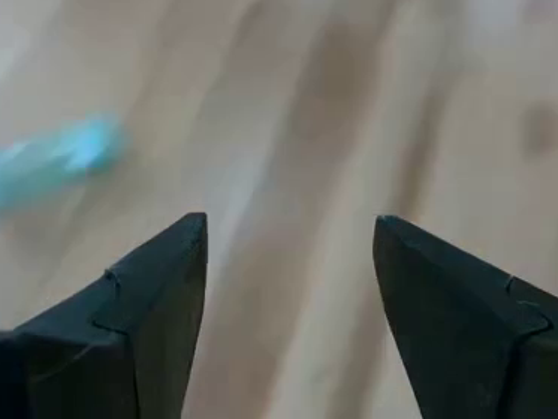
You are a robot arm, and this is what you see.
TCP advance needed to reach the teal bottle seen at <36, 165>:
4.3 in
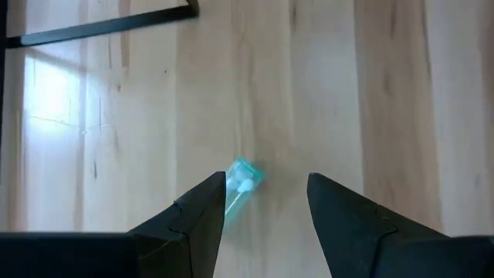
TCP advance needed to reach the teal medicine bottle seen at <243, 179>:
2.2 in
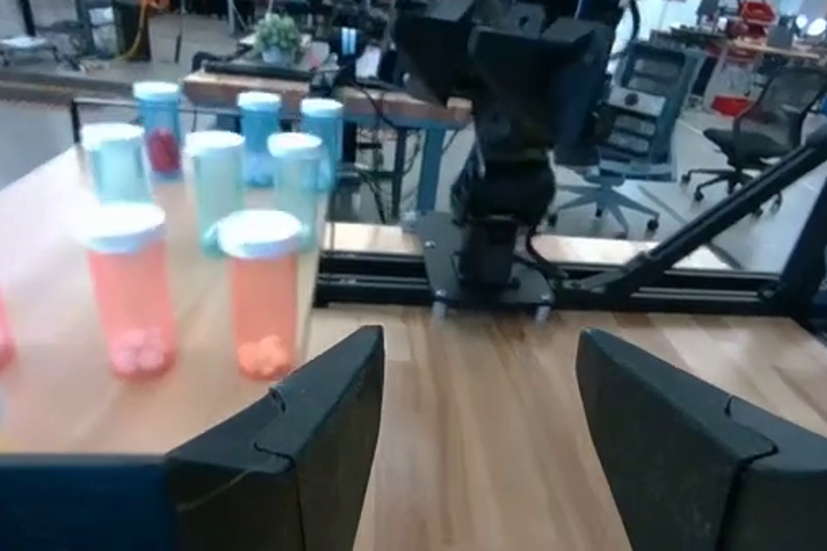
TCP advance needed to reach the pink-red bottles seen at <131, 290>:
2.7 in
